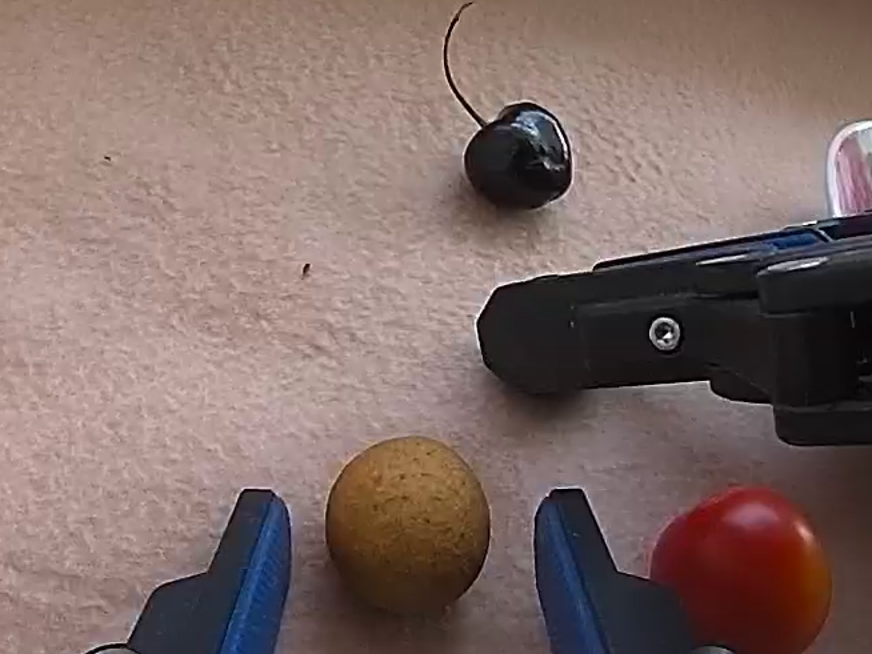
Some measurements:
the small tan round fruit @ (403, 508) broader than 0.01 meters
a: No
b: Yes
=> b
